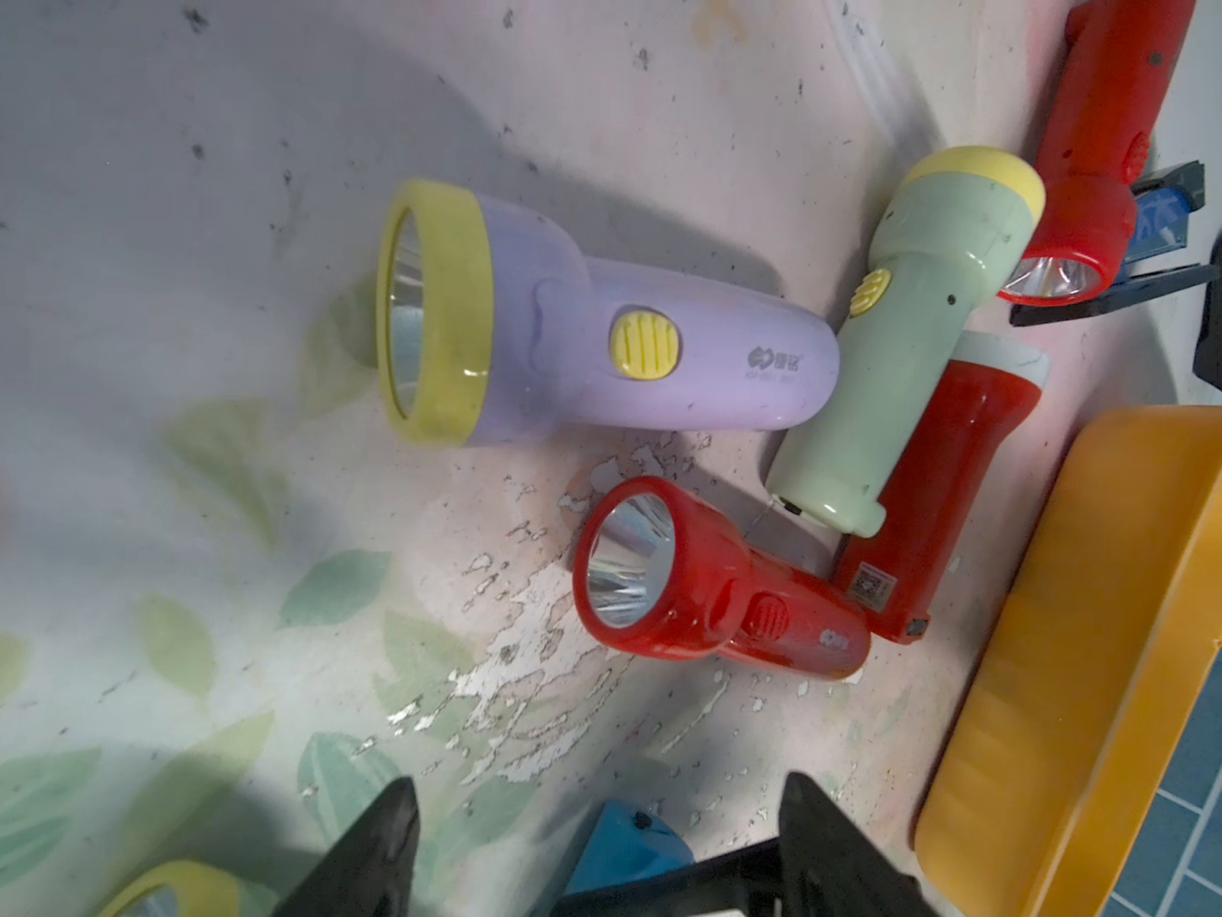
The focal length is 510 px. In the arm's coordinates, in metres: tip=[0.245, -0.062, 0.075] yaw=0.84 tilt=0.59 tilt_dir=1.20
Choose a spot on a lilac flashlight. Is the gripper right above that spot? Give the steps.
Lilac flashlight: pixel (596, 351)
Where the gripper would land: (478, 623)
Error right in the image ~ 0.016 m
Error up in the image ~ 0.072 m
Image right, in the arm's axes = (cos(yaw), sin(yaw)) = (cos(0.84), sin(0.84)) = (0.667, 0.745)
Image up, in the arm's axes = (-sin(yaw), cos(yaw)) = (-0.745, 0.667)
Move = error right * image right + error up * image up = 0.016 * (0.667, 0.745) + 0.072 * (-0.745, 0.667) = (-0.043, 0.060) m
New position = tip + move = (0.245, -0.062) + (-0.043, 0.060) = (0.202, -0.002) m
Distance to move = sqrt((-0.043)**2 + 0.060**2) = 0.074 m
Lined up (within 0.02 m)? 0.074 >= 0.02, so no
